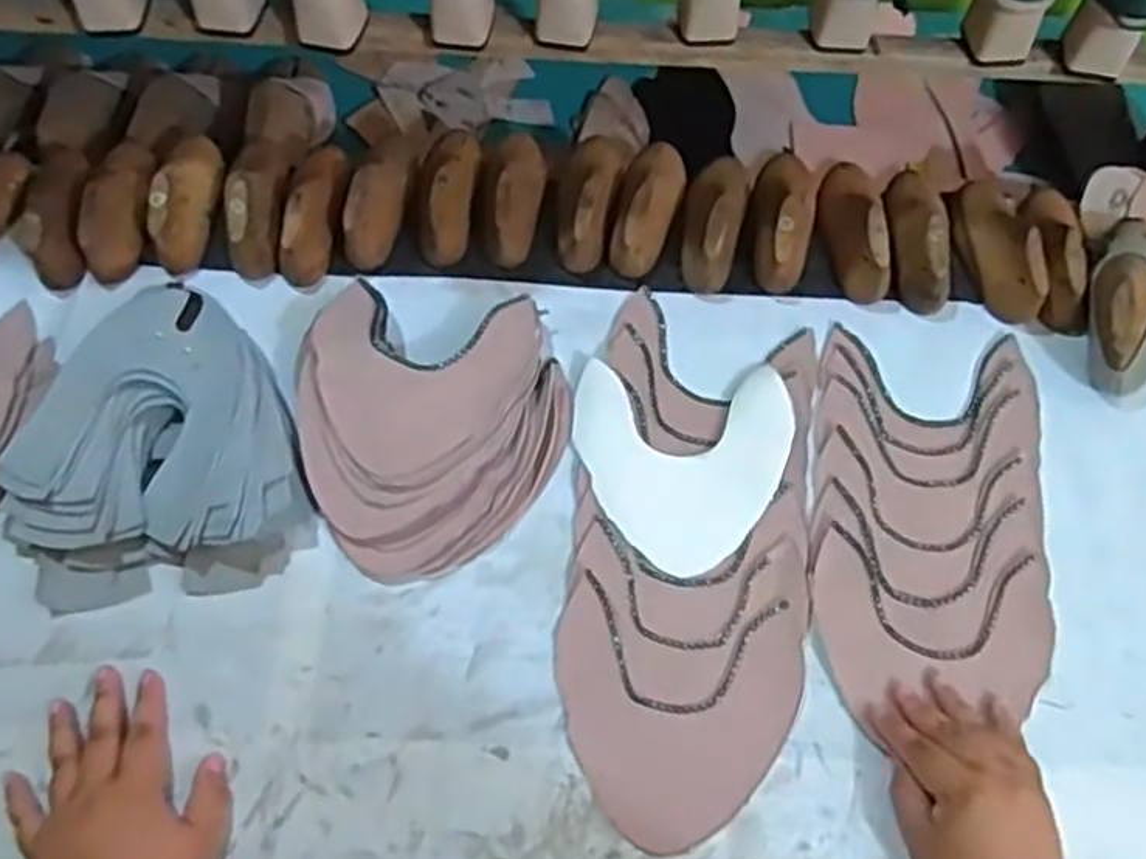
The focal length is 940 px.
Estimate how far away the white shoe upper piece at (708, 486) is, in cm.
70.5
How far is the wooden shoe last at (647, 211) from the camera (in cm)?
79.7
